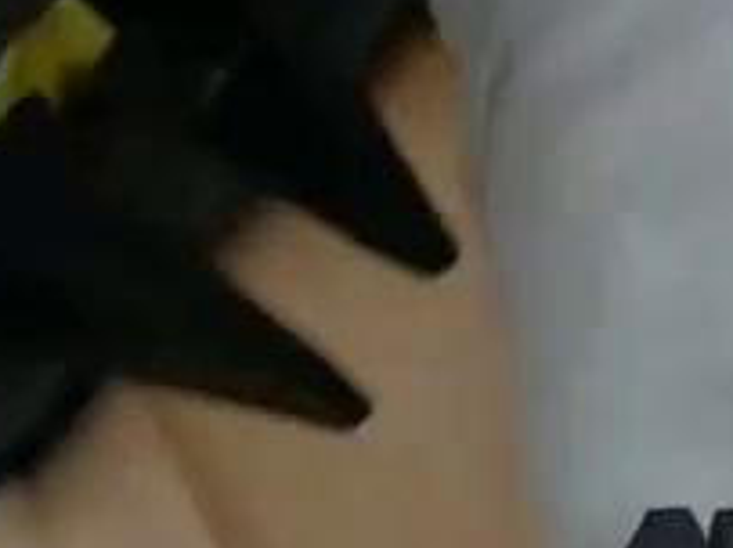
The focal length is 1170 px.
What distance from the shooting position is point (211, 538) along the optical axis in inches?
12.83

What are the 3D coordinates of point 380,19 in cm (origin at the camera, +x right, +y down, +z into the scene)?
(0.6, -7.0, 33.4)

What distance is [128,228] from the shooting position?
0.563 feet

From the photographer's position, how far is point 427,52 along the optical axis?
1.089 ft

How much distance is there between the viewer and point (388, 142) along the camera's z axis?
0.683 ft

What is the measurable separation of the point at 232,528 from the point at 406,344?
0.231 ft

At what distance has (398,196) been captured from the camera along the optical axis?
211 millimetres

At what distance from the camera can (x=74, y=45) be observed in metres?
0.359

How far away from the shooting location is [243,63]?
20.8cm

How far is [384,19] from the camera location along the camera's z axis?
0.336m

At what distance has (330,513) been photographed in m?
0.300

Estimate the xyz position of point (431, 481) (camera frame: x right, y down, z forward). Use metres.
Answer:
(0.016, 0.049, 0.280)

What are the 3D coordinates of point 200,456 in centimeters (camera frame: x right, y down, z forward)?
(-4.4, 5.1, 34.1)
